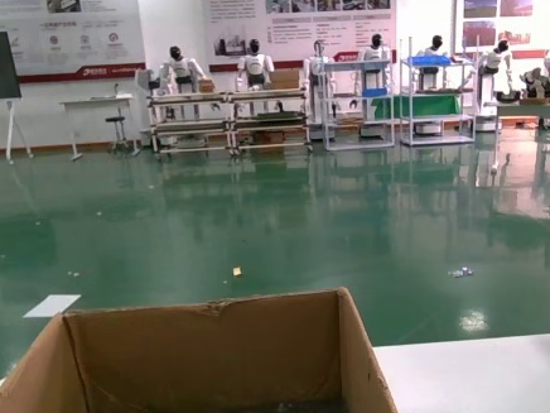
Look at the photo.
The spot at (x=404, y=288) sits 2.525m from the camera.
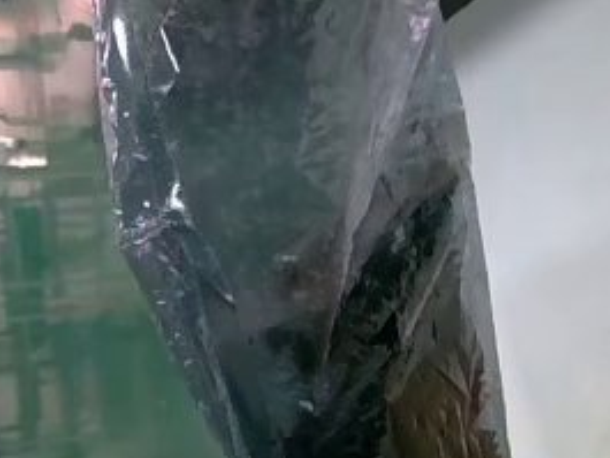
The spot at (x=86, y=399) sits 4.145m from the camera.
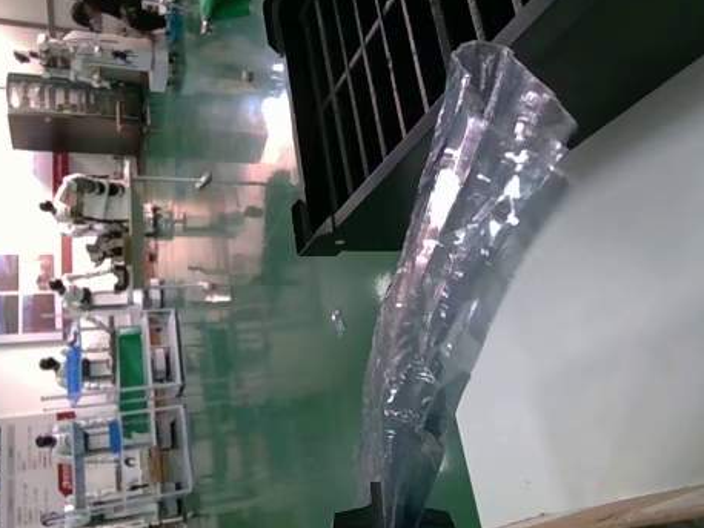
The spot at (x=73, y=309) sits 6.317m from the camera.
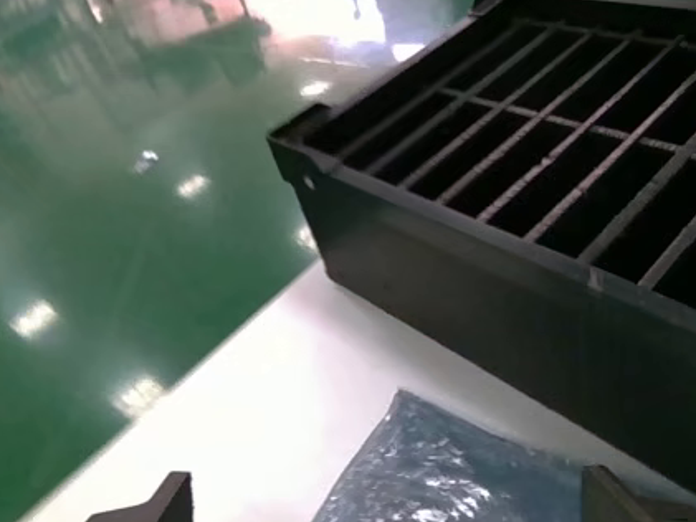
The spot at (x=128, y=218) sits 2.375m from the camera.
